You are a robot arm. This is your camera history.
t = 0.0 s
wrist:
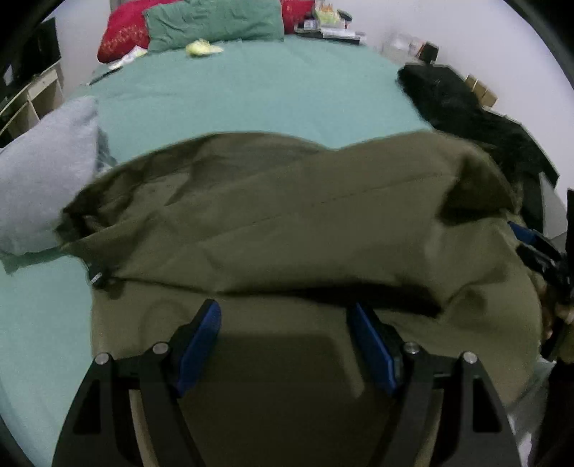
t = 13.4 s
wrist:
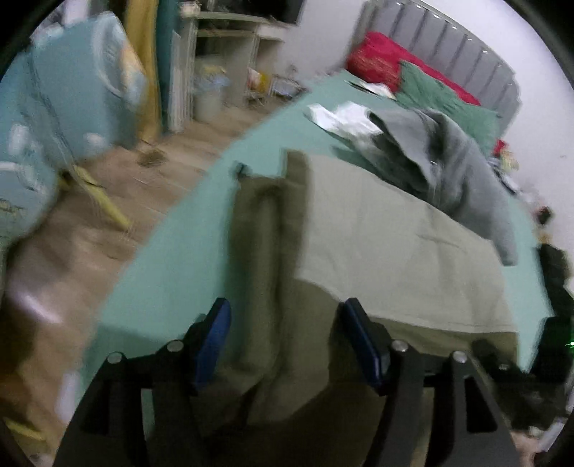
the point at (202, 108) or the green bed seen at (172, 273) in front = green bed seen at (172, 273)
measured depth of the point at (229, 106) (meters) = 1.304
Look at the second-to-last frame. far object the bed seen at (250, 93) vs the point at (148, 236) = bed seen at (250, 93)
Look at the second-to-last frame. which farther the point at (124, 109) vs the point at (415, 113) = point at (415, 113)
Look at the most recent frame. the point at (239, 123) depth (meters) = 1.192
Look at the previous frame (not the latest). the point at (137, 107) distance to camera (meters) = 0.298
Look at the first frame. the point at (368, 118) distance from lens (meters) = 0.321
